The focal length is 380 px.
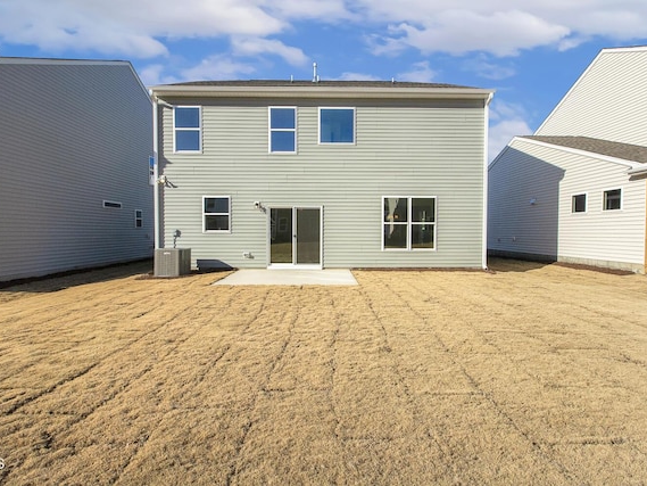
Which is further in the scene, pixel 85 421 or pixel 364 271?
pixel 364 271

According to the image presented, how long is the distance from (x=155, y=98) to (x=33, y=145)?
3577mm

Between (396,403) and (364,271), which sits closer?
(396,403)

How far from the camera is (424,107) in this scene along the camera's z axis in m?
11.7

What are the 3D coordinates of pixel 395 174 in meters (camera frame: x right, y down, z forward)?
(2.23, -2.12, 11.78)

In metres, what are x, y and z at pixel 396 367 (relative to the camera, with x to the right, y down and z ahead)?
(0.73, 1.23, 3.79)

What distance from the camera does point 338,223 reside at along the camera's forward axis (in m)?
11.8

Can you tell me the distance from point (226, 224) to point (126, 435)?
373 inches

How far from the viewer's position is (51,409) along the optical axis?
115 inches

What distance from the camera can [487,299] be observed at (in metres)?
7.24

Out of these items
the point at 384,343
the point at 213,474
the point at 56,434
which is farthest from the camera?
the point at 384,343

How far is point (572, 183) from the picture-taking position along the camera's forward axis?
1385 centimetres

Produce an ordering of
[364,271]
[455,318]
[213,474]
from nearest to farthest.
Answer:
[213,474], [455,318], [364,271]

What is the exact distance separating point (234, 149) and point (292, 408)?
9.99 meters

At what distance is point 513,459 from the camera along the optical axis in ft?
7.51

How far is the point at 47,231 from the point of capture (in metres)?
11.5

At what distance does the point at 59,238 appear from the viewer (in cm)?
1208

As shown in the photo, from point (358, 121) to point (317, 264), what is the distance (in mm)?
4606

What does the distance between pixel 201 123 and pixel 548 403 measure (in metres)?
11.4

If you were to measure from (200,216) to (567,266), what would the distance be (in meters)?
12.5

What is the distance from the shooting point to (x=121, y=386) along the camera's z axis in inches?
131

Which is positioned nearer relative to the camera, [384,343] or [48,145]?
[384,343]

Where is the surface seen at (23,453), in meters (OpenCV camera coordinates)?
(-1.85, 1.29, 2.38)
